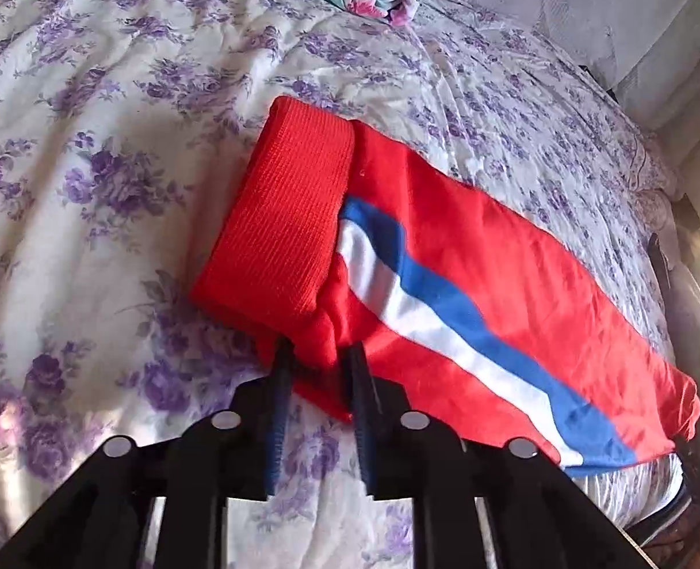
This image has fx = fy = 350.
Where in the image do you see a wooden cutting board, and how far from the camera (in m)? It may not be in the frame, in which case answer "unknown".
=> unknown
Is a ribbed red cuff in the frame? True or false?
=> true
